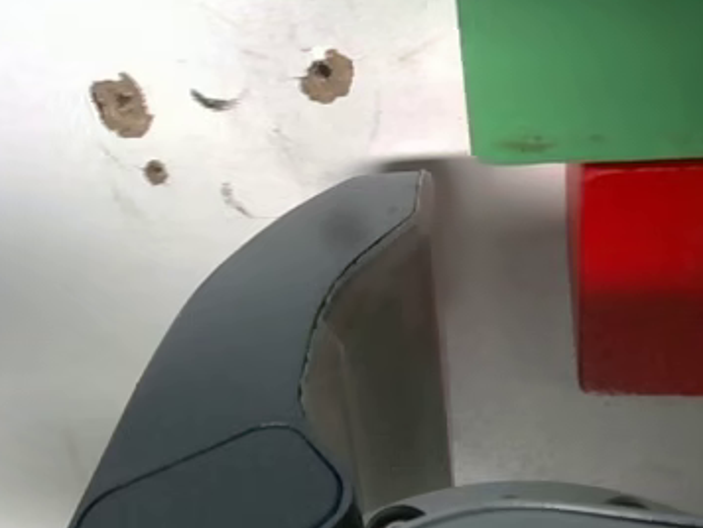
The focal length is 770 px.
* **sensor-to-point (509, 127) distance:** 3.5in
* **point (520, 345) depth:** 6.5in
* **point (503, 349) camera distance:** 6.6in
* **point (18, 385) distance from viewpoint:** 8.0in
* **deeper object, point (412, 24) vs point (50, 434):** point (50, 434)
* **point (603, 87) distance from viewpoint:** 3.3in
